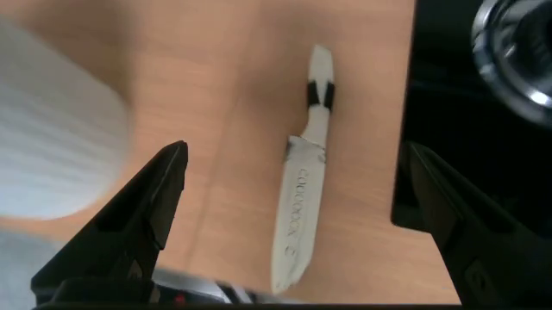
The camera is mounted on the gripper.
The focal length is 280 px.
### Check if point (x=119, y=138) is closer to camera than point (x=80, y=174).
nope

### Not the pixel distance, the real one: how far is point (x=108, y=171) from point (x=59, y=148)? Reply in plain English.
Straight line: 0.069 m.

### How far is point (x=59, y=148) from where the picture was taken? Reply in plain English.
Approximately 0.231 m.

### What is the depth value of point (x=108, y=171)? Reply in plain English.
Approximately 0.296 m.

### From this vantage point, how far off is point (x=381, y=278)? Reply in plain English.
It's 0.289 m away.

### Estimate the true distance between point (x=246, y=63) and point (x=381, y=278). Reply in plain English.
approx 0.302 m

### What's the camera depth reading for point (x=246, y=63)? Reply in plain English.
Point (x=246, y=63) sits about 0.370 m away.

